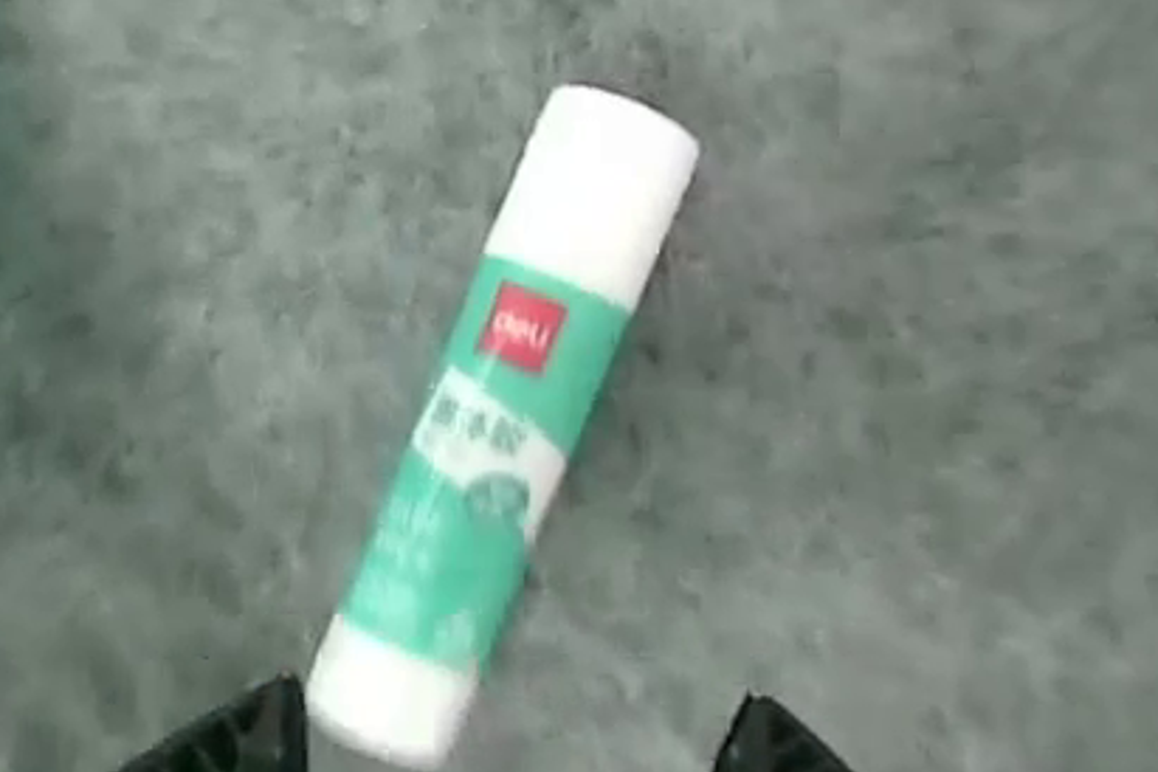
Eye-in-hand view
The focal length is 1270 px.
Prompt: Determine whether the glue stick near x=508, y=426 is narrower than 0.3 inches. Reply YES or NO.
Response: NO

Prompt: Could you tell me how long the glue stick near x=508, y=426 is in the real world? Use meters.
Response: 0.09 meters

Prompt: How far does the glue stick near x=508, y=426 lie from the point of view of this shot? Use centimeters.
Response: 16 centimeters

